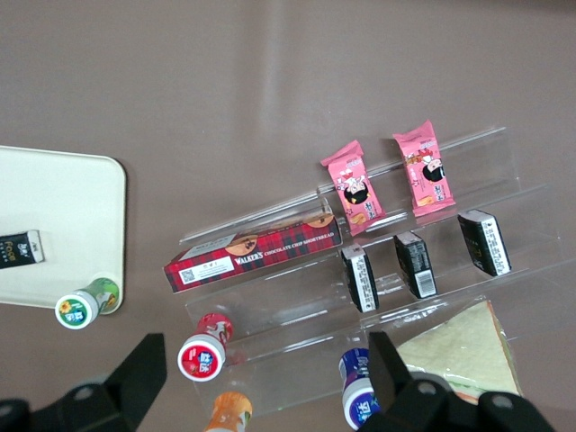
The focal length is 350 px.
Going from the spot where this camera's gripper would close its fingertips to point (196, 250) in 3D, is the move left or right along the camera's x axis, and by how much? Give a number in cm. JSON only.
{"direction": "left", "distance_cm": 12.7}

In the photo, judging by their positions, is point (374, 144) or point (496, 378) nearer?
point (496, 378)

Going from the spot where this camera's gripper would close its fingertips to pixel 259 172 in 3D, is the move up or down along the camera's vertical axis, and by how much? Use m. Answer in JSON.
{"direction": "up", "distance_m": 0.123}

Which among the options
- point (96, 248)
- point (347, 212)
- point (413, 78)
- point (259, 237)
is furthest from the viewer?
point (96, 248)

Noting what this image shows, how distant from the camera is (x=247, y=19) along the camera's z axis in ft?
1.686

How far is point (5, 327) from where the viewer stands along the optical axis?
0.606 metres

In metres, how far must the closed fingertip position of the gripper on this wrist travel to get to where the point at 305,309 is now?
0.415

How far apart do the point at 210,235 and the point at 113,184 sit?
175mm

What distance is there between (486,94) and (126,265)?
2.080ft

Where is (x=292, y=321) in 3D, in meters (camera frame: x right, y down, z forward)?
(0.002, 0.171, 0.562)

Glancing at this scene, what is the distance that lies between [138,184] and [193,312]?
0.748 ft

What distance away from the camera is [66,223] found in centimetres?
57.0

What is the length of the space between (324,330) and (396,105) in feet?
1.211

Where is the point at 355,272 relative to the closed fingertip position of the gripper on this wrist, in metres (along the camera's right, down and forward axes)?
(0.087, 0.014, 0.266)

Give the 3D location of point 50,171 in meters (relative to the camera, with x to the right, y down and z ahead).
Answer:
(-0.391, -0.073, 0.557)

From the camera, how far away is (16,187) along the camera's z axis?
564 mm

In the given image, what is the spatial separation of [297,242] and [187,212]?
214 millimetres

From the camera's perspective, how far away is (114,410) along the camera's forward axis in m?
0.086

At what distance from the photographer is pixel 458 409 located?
0.308ft

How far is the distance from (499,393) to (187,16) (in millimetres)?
589

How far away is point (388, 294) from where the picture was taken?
56.3cm

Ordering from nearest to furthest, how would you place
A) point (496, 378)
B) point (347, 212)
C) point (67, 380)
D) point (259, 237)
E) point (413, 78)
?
1. point (496, 378)
2. point (259, 237)
3. point (347, 212)
4. point (413, 78)
5. point (67, 380)

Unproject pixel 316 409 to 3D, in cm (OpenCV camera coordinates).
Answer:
(4.3, 34.6, 61.5)

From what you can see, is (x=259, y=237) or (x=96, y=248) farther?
(x=96, y=248)

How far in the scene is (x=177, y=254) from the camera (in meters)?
0.575

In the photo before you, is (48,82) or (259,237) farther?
(48,82)

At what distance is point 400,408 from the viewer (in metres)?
0.087
